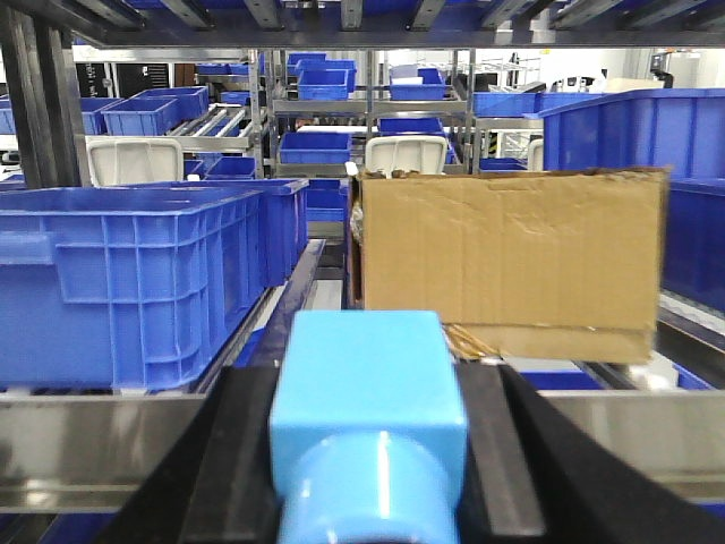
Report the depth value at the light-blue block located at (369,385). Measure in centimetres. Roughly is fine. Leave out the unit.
9
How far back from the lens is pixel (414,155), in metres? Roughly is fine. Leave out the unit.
2.59
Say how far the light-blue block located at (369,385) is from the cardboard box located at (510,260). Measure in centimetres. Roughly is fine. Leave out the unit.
47
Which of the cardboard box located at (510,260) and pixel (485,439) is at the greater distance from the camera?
cardboard box located at (510,260)
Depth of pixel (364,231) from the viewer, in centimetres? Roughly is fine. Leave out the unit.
54
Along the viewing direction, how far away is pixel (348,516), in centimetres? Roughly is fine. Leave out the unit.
7
